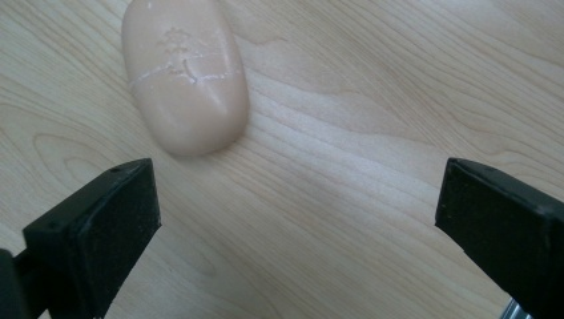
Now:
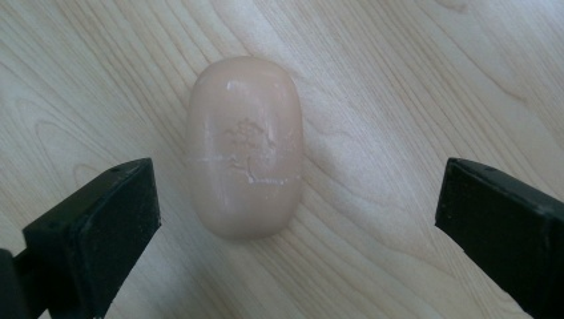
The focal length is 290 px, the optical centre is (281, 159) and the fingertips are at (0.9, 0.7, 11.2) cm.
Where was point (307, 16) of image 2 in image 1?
out of view
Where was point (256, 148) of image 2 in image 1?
[189, 51]
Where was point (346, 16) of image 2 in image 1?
out of view
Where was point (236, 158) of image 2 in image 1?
[172, 65]
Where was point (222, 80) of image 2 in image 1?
[143, 2]
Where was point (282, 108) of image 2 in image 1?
[203, 11]
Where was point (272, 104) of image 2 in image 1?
[192, 10]
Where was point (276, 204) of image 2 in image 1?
[222, 98]
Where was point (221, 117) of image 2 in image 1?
[149, 33]
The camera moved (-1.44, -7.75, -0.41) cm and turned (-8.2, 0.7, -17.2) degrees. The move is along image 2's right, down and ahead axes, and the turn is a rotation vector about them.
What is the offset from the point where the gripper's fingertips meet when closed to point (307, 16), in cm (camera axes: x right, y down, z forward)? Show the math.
Same point in image 1: out of view, so can't triangulate
Depth ≈ 15.4 cm
Right of the camera = (x - centre x) · depth / focal length = (307 - 281) · 15.4 / 290 = 1.4 cm
Down from the camera = (y - centre y) · depth / focal length = (16 - 159) · 15.4 / 290 = -7.6 cm
Offset = (right, down, depth) - fingertips = (1.4, -7.6, 15.4) - (0.9, 0.7, 11.2) = (0.5, -8.3, 4.2) cm
Would closing now pinch that exact spot? no
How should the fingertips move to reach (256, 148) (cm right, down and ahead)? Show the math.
Same point in image 1: (189, 51)
Lens distortion: small
With the camera's turn undone = (189, 51) rotated by (8.2, -0.7, 17.2) degrees = (224, -25)
Parallax in y = -25 - 148 = -173 px
Pixels from centre = -25 - 159 = -184 px
Depth = (focal length · move down - pixels from centre · move ahead) / parallax = (290 · (-7.75) - (-184) · (-0.41)) / (-173) = (-2247.5 - 75.44) / (-173) = -2322.94 / (-173) = 13.4 cm
Right of the camera = (x - centre x) · depth / focal length = (256 - 281) · 13.4 / 290 = -1.2 cm
Down from the camera = (y - centre y) · depth / focal length = (148 - 159) · 13.4 / 290 = -0.5 cm
Offset = (right, down, depth) - fingertips = (-1.2, -0.5, 13.4) - (0.9, 0.7, 11.2) = (-2.1, -1.2, 2.2) cm
Would closing now pinch that exact spot? no
